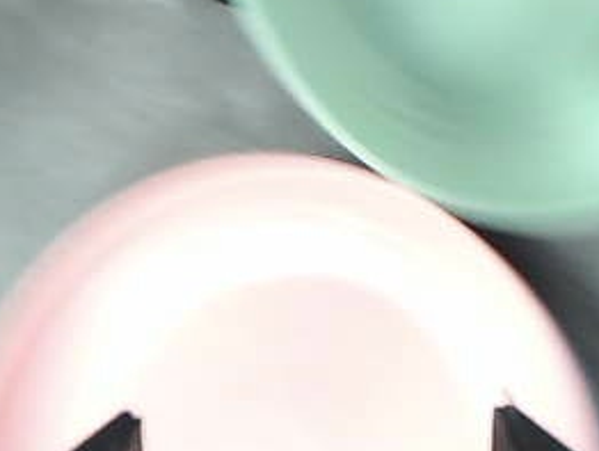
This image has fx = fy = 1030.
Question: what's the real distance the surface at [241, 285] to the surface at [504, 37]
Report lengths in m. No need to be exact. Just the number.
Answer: 0.12

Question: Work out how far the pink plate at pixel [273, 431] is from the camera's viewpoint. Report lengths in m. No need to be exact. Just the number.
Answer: 0.33

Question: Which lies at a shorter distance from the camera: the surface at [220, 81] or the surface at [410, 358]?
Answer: surface at [410, 358]

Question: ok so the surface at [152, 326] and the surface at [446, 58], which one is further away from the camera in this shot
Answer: surface at [152, 326]

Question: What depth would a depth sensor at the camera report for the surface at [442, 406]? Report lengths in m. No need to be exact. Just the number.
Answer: 0.31

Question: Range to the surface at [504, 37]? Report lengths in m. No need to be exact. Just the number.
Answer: 0.29

